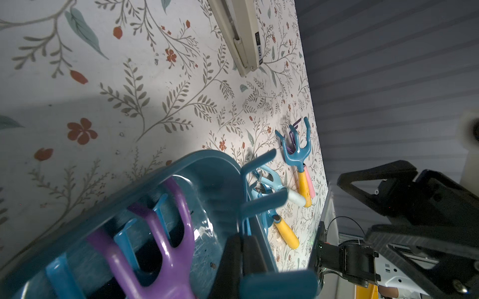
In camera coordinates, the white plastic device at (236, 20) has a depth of 8.9 inches.
